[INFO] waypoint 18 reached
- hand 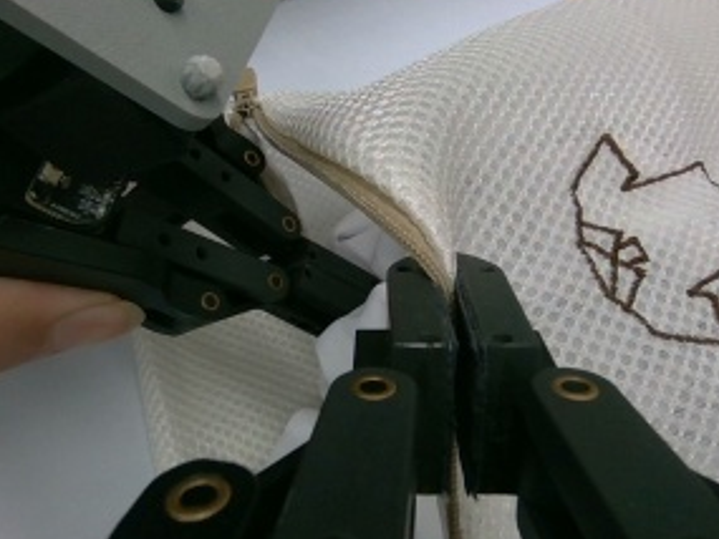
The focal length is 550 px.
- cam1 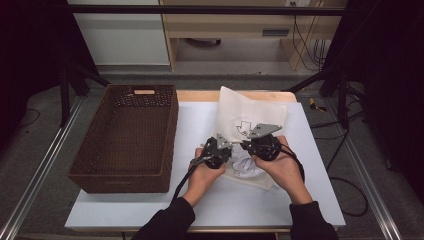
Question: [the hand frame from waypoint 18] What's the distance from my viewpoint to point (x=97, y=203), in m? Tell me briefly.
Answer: Depth: 0.098 meters.

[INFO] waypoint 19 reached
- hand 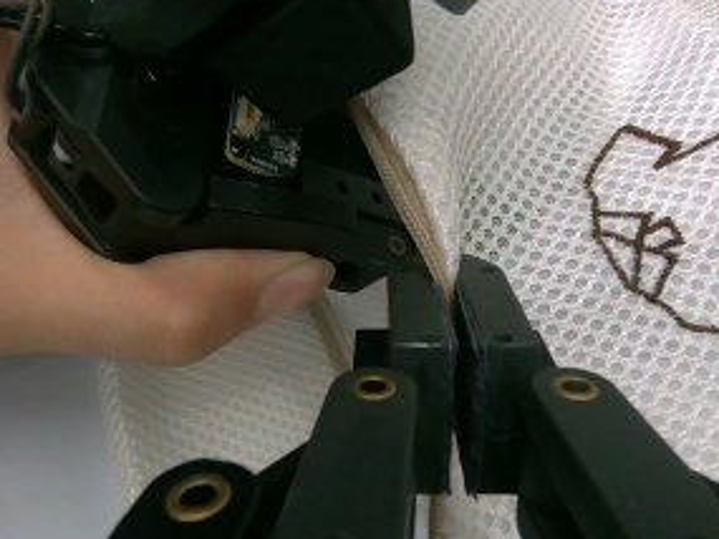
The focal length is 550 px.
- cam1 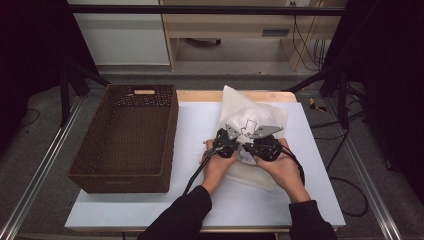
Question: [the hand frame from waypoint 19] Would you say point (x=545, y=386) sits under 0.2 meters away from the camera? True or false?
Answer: true

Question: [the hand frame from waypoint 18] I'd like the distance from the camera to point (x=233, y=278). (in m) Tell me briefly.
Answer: It's 0.143 meters away.

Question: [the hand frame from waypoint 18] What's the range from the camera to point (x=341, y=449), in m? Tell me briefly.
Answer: Point (x=341, y=449) sits about 0.075 meters away.

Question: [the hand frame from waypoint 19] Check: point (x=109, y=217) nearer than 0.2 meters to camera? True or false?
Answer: true

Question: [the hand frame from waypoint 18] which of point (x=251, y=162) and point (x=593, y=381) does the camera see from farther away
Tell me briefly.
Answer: Point (x=251, y=162) is further away.

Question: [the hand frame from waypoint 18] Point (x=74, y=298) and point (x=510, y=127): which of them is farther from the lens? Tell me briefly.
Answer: Point (x=510, y=127) is deeper.

